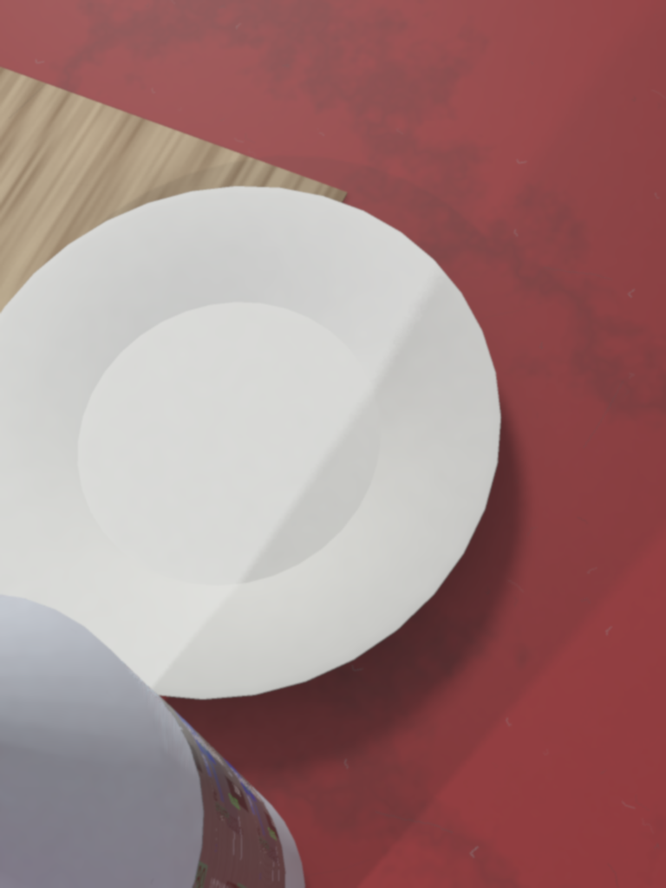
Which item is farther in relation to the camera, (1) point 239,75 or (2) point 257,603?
(1) point 239,75

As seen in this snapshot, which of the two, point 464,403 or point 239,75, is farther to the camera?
point 239,75

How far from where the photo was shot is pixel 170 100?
528mm

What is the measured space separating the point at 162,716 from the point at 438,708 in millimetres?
179

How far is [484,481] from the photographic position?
0.436 m

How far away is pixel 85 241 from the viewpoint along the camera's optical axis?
48.7 cm

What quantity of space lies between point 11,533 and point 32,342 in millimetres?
69

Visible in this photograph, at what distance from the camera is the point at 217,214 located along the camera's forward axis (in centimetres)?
48.7

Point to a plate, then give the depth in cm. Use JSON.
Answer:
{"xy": [240, 436], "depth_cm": 46.5}

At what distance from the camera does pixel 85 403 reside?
47.6 cm

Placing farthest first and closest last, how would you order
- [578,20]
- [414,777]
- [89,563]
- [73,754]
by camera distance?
[578,20]
[89,563]
[414,777]
[73,754]

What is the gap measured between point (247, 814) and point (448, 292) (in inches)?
7.88

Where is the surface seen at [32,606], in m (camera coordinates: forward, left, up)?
(0.252, 0.054, -0.029)

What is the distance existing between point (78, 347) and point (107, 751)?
26.7cm

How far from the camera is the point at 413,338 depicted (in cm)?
46.3

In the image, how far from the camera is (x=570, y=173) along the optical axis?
49.5 cm

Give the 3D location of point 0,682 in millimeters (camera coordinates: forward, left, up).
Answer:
(216, 51, -37)

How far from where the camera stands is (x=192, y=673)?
1.391ft
